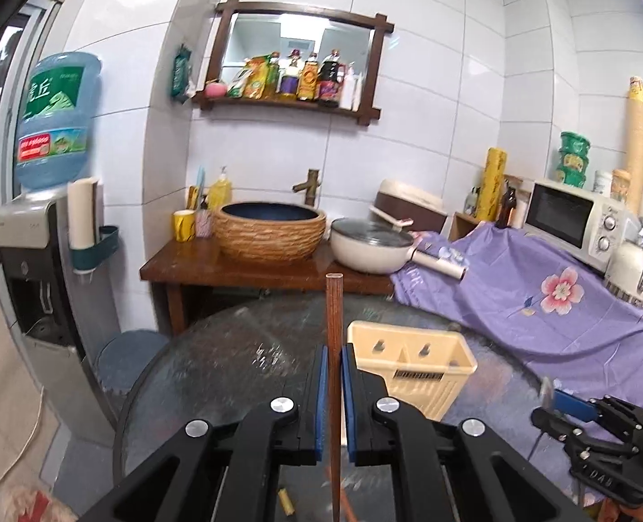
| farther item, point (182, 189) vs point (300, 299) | Point (182, 189) |
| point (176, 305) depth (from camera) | 78.7 cm |
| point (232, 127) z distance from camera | 102.5 cm |
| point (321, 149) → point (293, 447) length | 117.9 cm |
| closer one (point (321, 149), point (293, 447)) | Point (293, 447) |
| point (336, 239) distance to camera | 87.4 cm |
